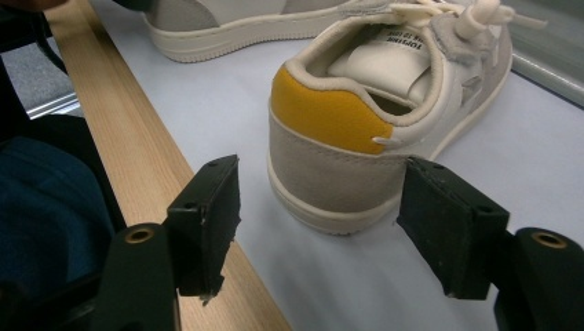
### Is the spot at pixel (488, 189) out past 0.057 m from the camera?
yes

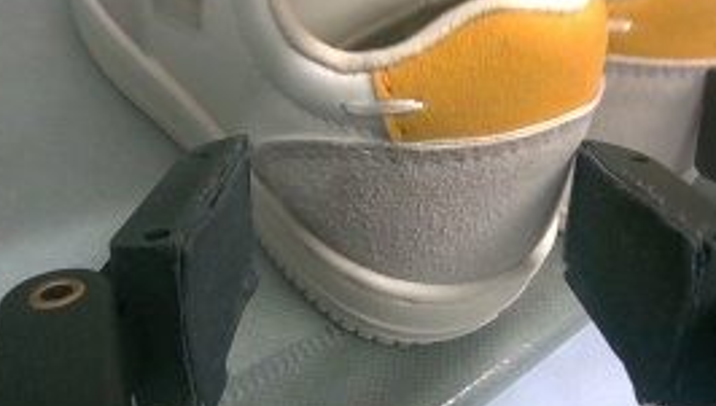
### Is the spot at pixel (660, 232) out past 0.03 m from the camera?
yes

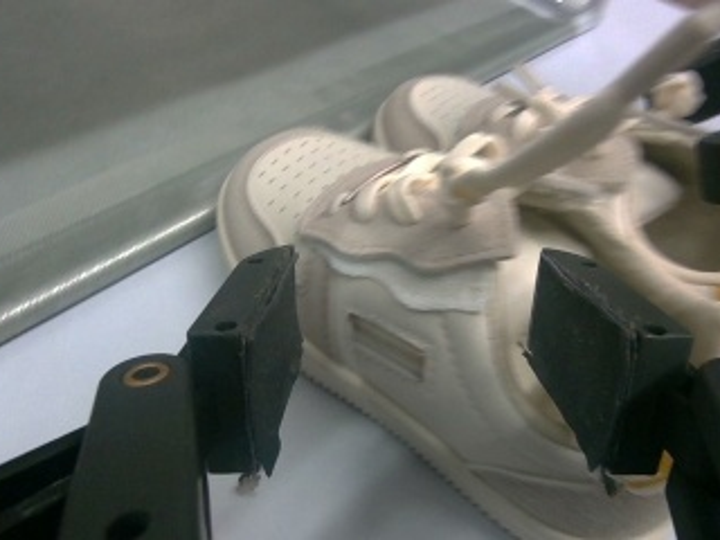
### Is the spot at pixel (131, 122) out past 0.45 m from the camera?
no

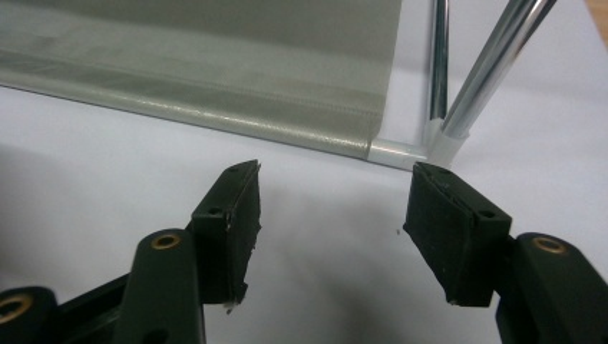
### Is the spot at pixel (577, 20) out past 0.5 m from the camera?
no

